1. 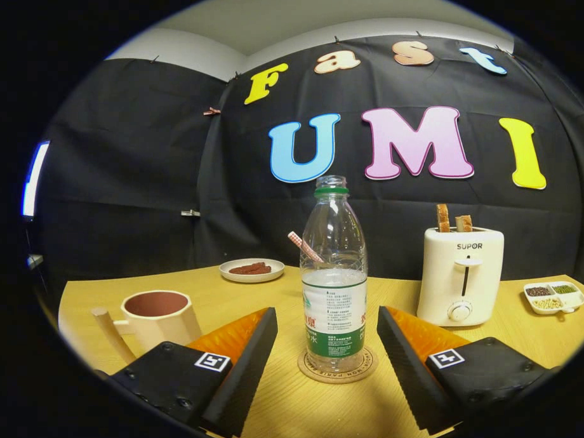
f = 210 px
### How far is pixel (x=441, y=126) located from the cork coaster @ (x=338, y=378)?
~748mm

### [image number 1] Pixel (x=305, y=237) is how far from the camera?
~174mm

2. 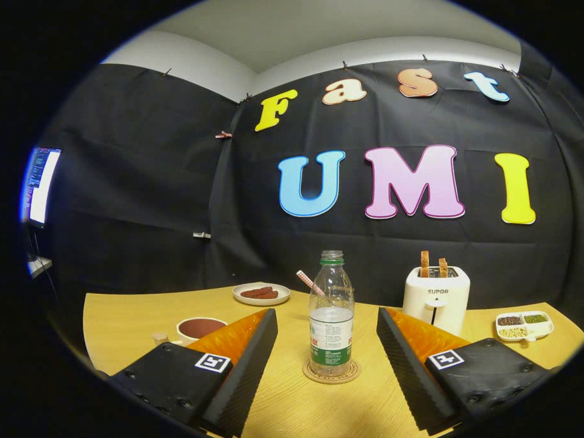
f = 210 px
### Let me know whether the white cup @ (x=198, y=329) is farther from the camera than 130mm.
yes

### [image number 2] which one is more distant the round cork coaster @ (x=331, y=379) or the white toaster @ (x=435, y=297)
the white toaster

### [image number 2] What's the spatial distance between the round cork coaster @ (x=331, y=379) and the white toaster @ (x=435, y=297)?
~222mm

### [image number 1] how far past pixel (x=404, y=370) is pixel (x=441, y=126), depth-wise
~405mm

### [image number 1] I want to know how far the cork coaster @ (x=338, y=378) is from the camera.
~149mm

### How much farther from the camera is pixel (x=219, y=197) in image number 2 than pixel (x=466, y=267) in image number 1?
1034mm

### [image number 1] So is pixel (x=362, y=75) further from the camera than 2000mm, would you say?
no

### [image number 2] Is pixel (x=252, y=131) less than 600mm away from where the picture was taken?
no

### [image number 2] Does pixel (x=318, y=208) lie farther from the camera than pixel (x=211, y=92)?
no

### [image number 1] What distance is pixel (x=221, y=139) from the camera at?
~1123mm

